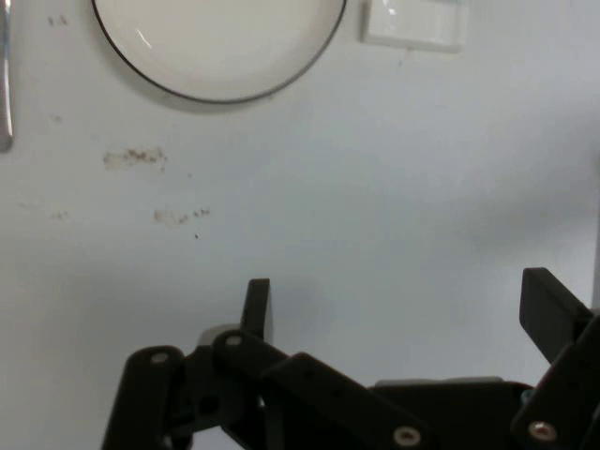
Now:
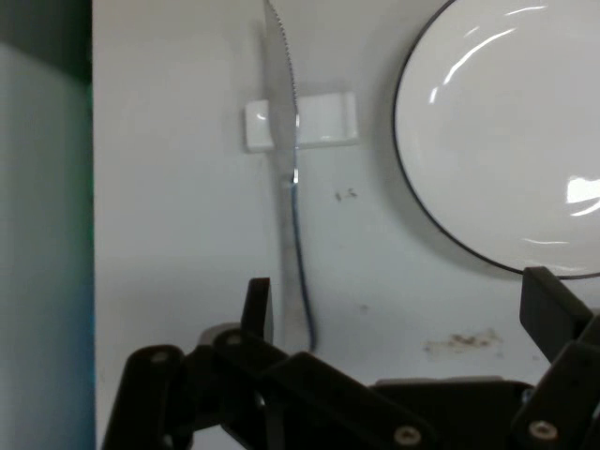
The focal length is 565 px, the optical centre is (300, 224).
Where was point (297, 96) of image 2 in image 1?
out of view
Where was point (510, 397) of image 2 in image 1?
on the gripper
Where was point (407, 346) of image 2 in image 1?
[90, 155]
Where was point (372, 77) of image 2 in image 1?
out of view
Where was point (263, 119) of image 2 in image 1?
out of view
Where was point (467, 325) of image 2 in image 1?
[141, 143]
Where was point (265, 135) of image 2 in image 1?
out of view
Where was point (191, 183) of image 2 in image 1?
out of view
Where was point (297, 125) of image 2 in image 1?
out of view
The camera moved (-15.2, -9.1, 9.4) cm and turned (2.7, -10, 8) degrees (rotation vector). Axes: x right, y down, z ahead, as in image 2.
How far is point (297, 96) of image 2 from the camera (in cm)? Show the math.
Match in image 1: out of view, so can't triangulate
Estimated depth: about 38.0 cm
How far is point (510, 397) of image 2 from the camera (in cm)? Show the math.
Match in image 1: it moves with the camera, so can't triangulate
Estimated depth: about 10.9 cm
